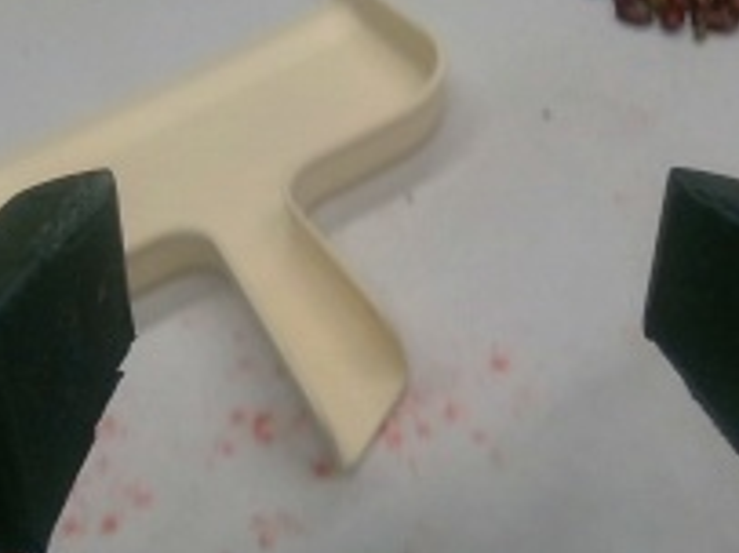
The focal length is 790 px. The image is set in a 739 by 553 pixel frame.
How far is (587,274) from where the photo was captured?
20.8 centimetres

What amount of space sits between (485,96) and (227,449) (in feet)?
0.469

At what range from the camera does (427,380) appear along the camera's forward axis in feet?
0.640

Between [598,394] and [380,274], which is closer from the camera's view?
[598,394]

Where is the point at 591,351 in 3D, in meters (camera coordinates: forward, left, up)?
(0.194, -0.054, -0.018)

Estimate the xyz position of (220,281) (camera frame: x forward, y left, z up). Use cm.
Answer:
(22.7, 4.3, -0.2)

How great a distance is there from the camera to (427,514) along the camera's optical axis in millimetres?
173

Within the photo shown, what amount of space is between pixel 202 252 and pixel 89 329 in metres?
0.142

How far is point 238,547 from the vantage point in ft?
0.572

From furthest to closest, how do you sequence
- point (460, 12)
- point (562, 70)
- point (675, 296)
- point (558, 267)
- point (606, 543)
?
point (460, 12) → point (562, 70) → point (558, 267) → point (606, 543) → point (675, 296)

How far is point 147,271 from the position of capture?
22.8cm

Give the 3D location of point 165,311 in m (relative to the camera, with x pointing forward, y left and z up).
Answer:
(0.222, 0.058, -0.010)

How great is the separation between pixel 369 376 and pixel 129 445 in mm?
62

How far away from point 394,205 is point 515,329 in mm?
56

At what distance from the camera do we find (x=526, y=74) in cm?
26.6

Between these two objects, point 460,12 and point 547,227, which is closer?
point 547,227

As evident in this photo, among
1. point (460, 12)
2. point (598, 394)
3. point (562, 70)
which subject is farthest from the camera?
point (460, 12)

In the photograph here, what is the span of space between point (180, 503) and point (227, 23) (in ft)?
0.668

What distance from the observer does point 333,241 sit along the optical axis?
0.754 feet

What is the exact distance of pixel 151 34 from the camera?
319mm

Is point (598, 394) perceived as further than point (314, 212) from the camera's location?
No

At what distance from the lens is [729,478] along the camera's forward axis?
169 millimetres

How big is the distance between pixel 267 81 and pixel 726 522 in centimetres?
20.5
